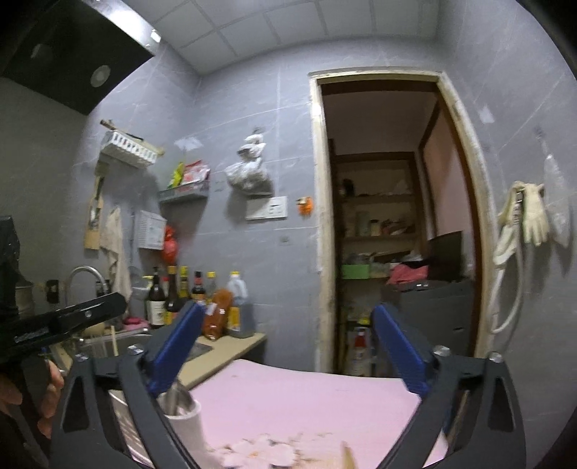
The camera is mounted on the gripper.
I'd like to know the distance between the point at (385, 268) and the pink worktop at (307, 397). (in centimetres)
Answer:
Around 168.0 cm, point to point.
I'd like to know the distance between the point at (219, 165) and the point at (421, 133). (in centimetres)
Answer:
Around 175.9 cm, point to point.
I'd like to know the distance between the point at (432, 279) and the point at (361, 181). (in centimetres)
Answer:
Around 119.3 cm, point to point.
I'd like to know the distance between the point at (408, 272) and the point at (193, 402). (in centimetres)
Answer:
Around 177.5 cm, point to point.
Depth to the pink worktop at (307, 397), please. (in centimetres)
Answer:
Roughly 37.1 cm from the viewpoint.
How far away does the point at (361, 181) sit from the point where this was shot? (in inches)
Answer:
Its depth is about 82.0 in.
